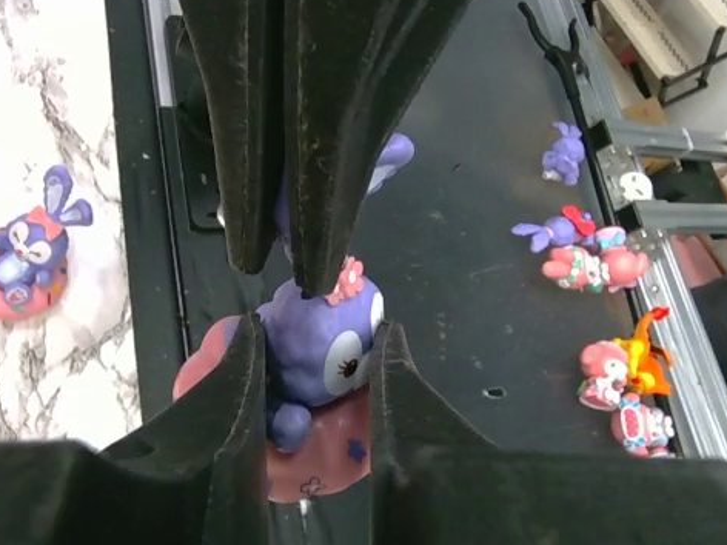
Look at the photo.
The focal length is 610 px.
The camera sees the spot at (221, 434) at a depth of 7.9 cm.
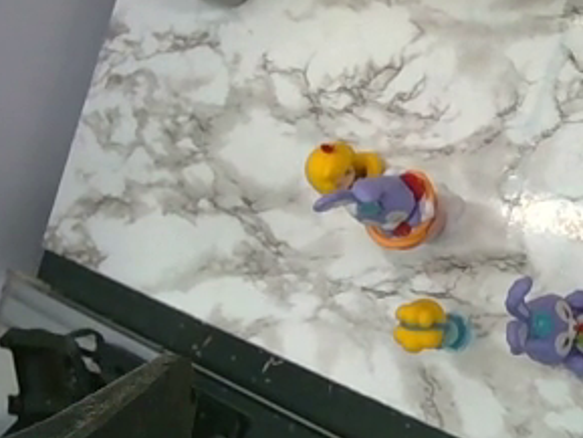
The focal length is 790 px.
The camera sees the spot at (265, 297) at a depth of 60.9 cm.
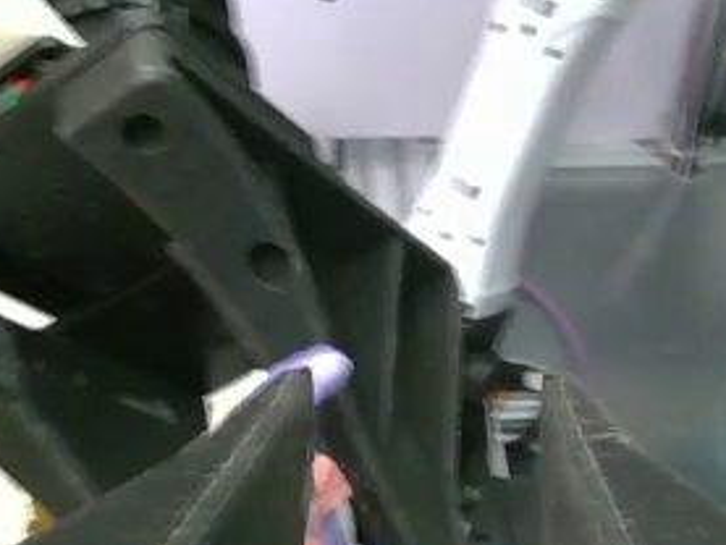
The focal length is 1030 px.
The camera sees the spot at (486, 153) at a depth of 54.1 cm.
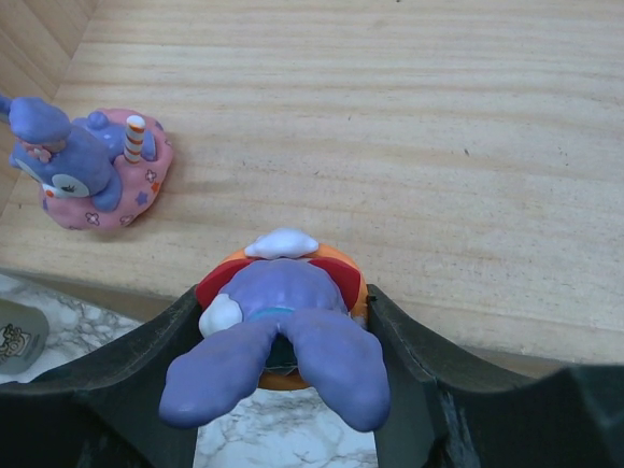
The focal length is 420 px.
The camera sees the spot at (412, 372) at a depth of 7.7 cm.
